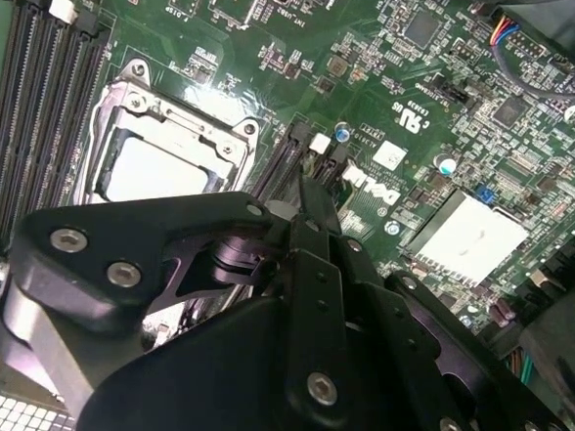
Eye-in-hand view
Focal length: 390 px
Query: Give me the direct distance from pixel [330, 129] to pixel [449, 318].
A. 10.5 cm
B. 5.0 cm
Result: A
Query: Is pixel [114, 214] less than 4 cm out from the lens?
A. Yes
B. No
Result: B
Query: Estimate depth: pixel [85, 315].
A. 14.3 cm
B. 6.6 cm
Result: B
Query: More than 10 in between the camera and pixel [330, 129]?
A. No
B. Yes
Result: A
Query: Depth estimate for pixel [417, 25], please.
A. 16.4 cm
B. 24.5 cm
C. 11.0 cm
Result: A
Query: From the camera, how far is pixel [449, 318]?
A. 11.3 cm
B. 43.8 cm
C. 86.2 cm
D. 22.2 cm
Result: A
